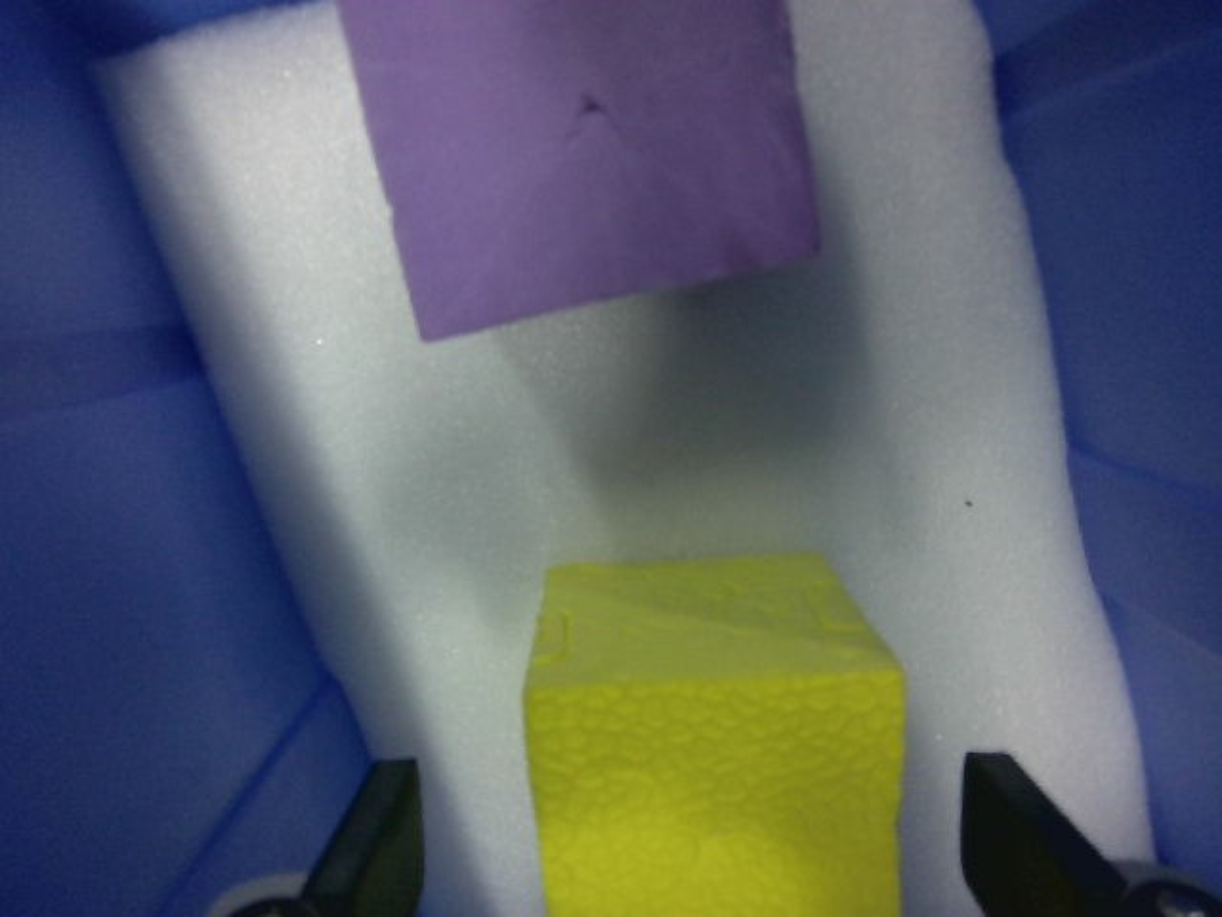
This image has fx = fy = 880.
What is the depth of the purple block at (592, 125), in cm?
11.9
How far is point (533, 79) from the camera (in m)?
0.118
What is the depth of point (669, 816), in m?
0.142
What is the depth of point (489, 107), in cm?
11.9
